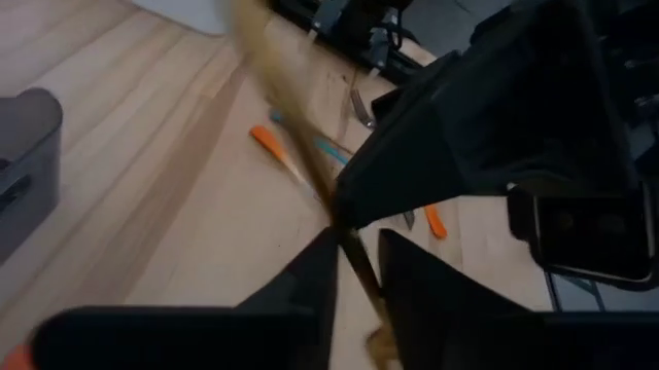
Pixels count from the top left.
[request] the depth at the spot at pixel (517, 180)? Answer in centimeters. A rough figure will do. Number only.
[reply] 10
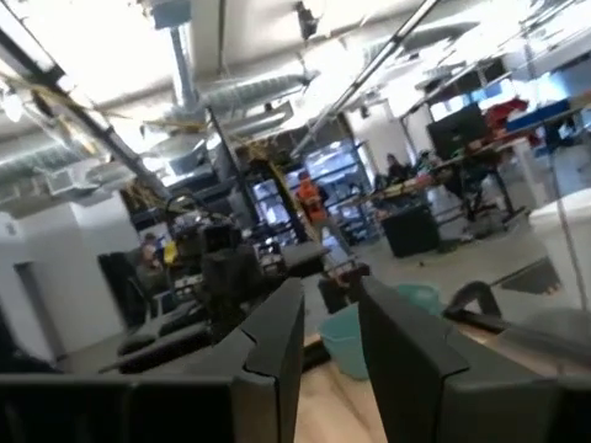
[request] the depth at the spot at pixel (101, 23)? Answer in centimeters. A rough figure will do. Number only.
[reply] 313
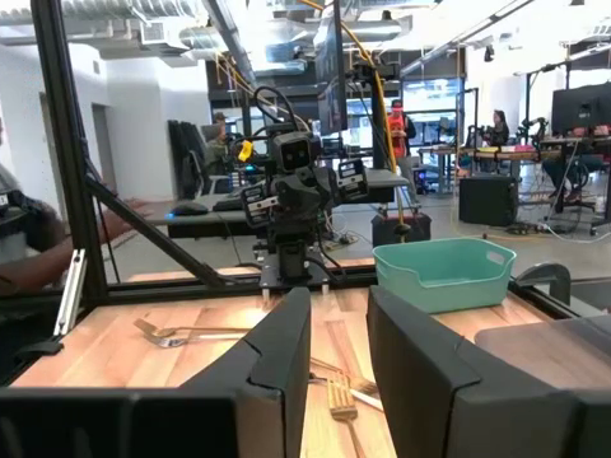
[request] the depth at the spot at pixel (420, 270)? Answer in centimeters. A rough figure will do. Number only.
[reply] 74
